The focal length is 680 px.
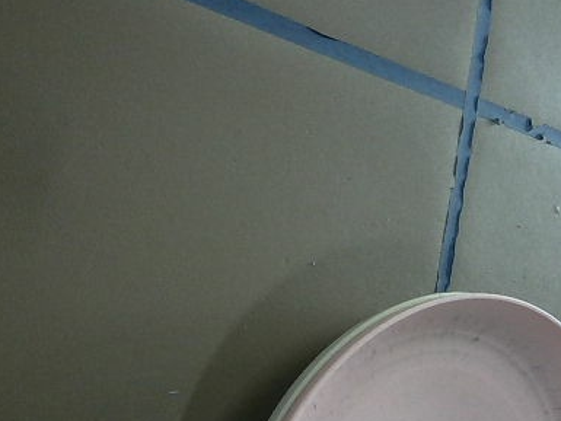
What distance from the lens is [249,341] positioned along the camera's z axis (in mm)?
293

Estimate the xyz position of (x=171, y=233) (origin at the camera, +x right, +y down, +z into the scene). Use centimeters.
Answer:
(-4.4, 0.9, 27.7)

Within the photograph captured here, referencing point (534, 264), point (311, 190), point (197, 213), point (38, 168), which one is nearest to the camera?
point (38, 168)

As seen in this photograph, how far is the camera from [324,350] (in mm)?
285

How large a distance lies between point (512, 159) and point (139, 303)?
0.219 m

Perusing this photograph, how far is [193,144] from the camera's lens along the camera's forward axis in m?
0.281

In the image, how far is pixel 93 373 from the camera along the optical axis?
0.262 meters

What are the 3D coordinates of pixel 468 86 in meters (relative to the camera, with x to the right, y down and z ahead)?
(0.099, -0.065, 0.353)

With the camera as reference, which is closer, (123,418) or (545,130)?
(123,418)

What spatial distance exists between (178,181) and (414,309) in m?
0.112

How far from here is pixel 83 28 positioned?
260 mm

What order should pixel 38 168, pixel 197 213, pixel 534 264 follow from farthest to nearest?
pixel 534 264 > pixel 197 213 > pixel 38 168

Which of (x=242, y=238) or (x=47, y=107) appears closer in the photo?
(x=47, y=107)

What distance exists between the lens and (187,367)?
0.280 m

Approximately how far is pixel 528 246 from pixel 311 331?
5.80 inches

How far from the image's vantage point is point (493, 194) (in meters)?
0.363

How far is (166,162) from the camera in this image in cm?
27.6

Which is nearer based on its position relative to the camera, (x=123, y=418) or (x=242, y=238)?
(x=123, y=418)

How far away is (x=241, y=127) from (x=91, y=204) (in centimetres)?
7.1

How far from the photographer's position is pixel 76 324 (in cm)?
25.9

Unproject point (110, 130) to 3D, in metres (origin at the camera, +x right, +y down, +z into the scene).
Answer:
(-0.065, -0.031, 0.265)

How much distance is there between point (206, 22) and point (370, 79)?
0.085 metres

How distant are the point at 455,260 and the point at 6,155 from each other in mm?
219
